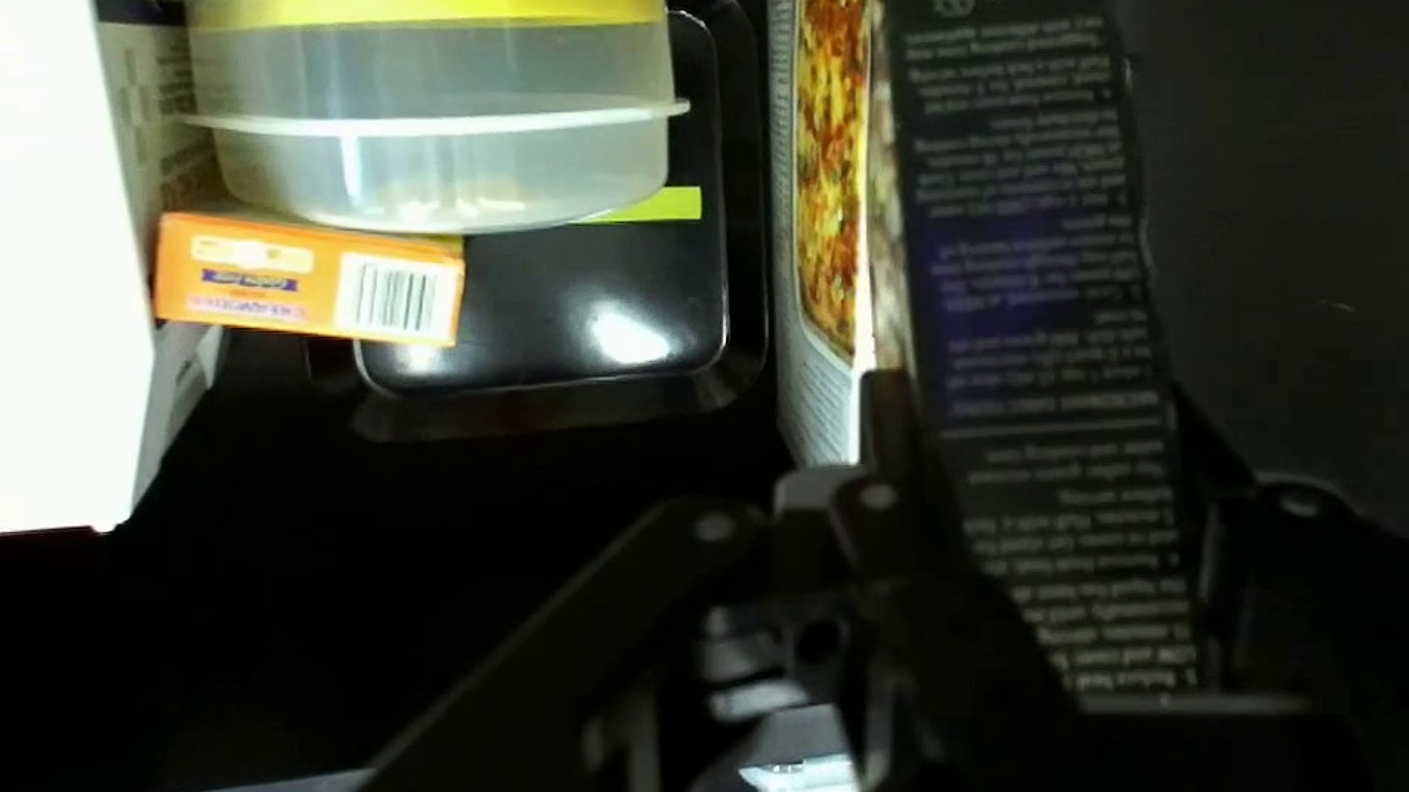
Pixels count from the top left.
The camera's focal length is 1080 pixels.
Nearer to camera: the dark box, or the orange packet?
The dark box
To grasp the orange packet, what opening width is needed in millimeters? Roughly is fine.
Around 40 mm
